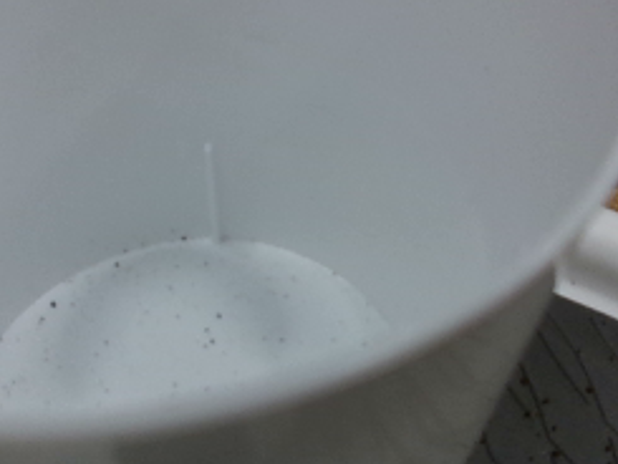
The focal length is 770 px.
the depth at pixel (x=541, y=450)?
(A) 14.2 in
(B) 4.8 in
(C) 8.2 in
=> B
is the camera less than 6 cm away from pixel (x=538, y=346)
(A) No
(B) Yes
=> A
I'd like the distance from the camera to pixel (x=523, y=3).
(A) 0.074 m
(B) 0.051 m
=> A
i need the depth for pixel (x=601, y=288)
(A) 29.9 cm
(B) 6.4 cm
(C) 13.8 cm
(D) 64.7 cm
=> C
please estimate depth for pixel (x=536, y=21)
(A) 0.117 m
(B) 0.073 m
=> B
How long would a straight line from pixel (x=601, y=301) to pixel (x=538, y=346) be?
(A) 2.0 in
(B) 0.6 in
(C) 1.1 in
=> B
